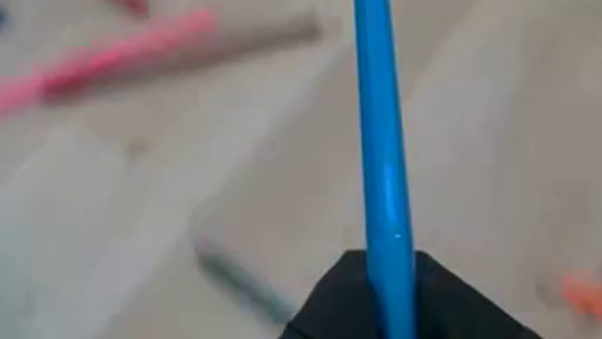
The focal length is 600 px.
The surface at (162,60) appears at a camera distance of 13.5 inches.
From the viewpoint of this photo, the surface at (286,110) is 13.0 inches away.
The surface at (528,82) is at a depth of 13.4 inches.
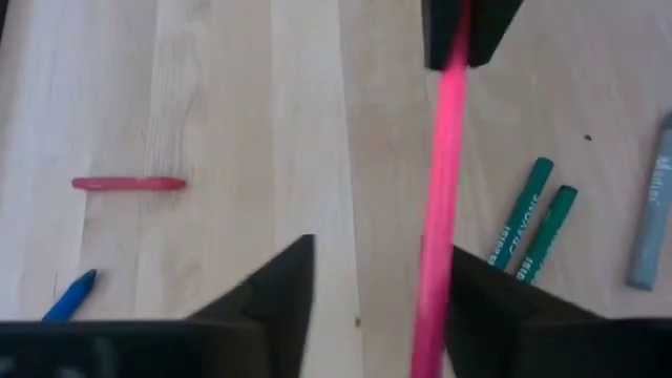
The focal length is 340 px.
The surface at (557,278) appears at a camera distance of 6.2 inches.
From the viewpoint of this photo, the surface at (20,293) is 9.1 inches away.
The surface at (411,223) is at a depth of 7.0 inches.
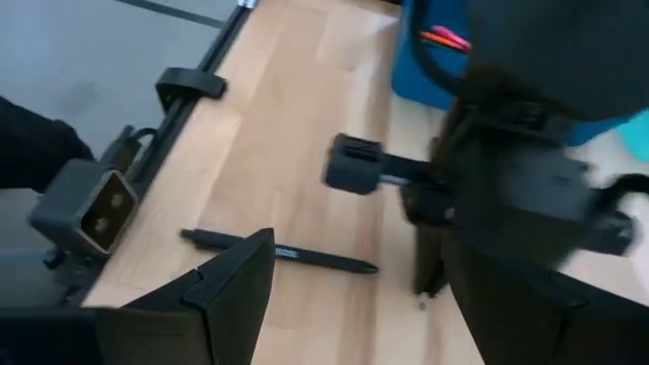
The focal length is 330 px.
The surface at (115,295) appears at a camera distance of 8.1 inches.
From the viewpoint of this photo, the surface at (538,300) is 2.5 inches away.
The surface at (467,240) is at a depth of 3.6 inches.
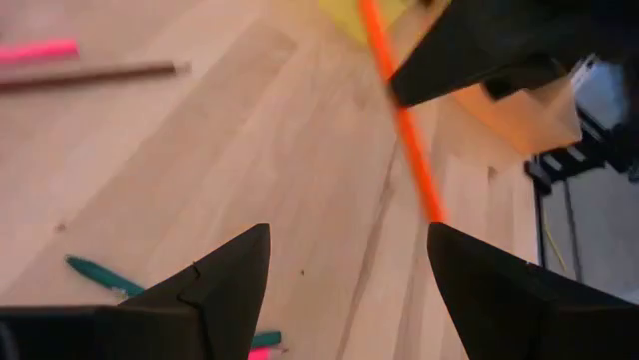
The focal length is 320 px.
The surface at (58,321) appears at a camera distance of 1.4 inches.
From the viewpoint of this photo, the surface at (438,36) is 4.7 inches away.
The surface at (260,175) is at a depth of 9.9 inches.
